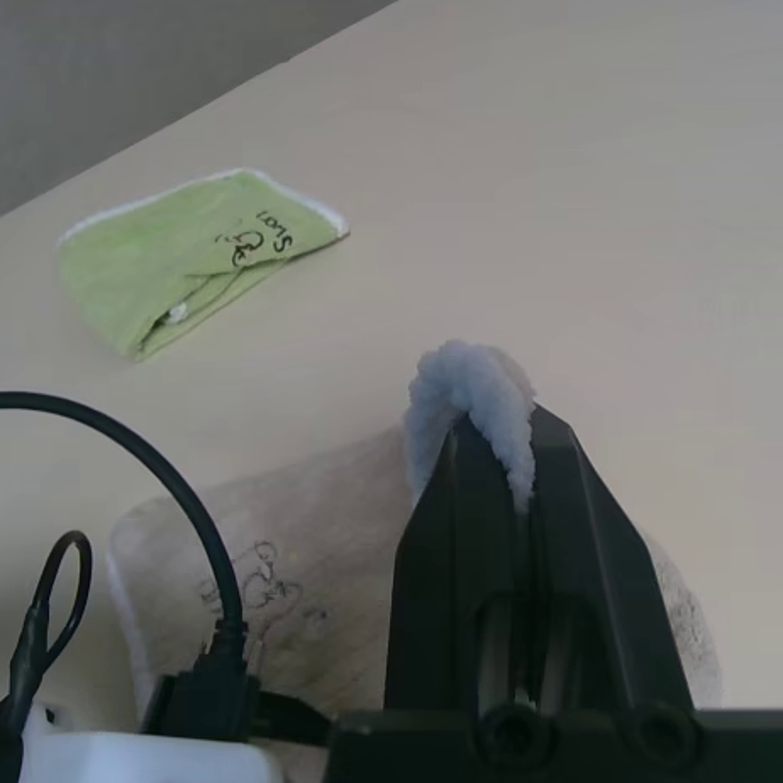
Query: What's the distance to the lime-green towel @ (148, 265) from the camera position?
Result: ~17.6 inches
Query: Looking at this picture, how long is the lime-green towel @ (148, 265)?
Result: ~6.4 inches
